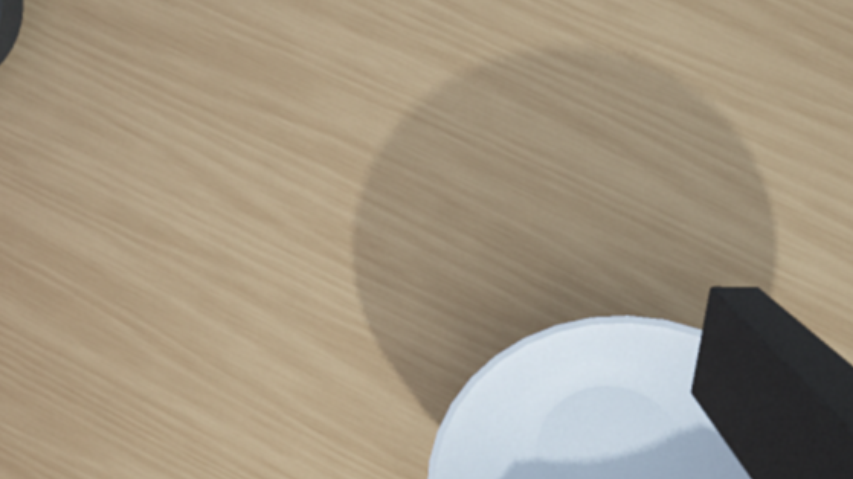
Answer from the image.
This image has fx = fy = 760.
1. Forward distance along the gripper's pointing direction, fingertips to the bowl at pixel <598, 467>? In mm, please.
219 millimeters
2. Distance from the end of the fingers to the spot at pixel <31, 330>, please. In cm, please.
37.4 centimeters
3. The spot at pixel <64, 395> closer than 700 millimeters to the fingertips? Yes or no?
Yes
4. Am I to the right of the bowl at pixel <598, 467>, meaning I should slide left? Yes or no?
No
